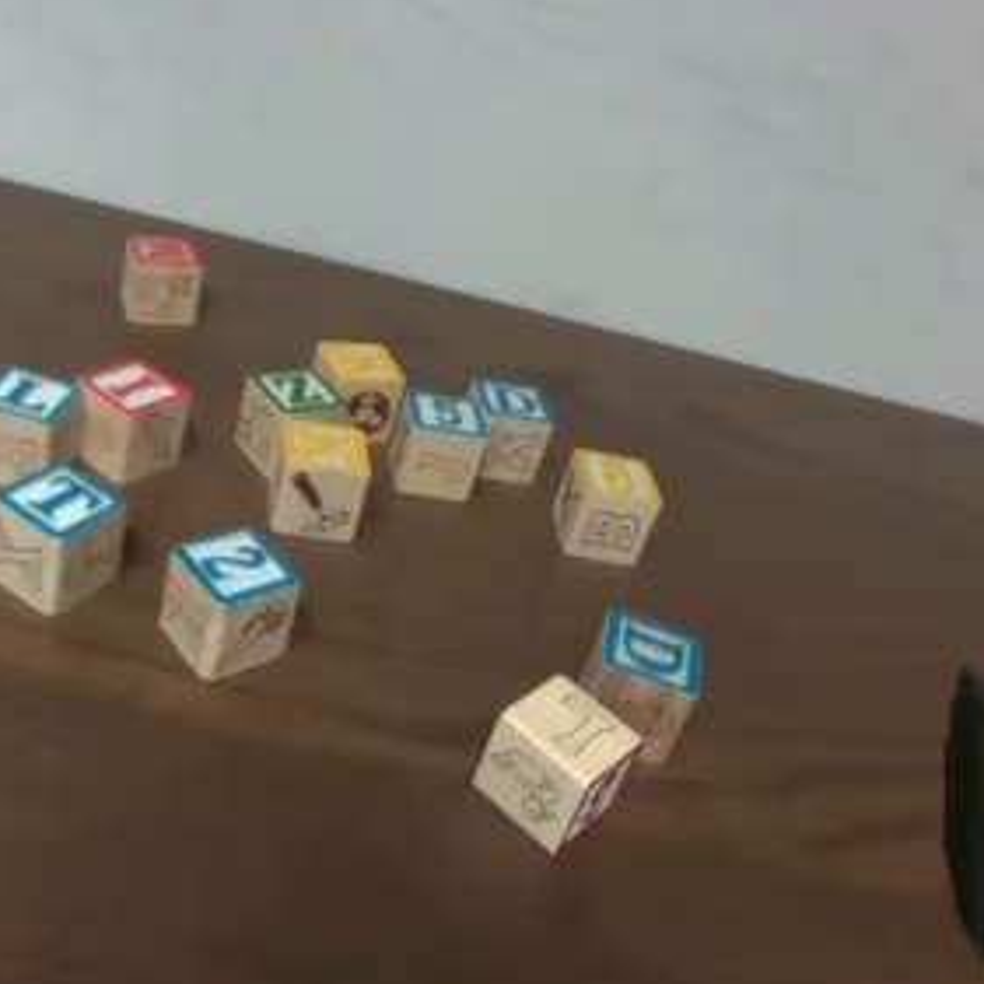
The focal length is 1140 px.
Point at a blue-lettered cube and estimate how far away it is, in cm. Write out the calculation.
Location: (54, 509)
Edges: (46, 614), (65, 465)
Size in the image = sqrt((65 - 46)^2 + (614 - 465)^2) = 150 px
True size ≈ 4.6 cm
Distance from the camera = focal length * true size / size in the image = 1140 * 4.6 / 150 = 35.0 cm
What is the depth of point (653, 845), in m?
0.323
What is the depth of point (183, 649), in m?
0.341
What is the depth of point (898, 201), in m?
0.585
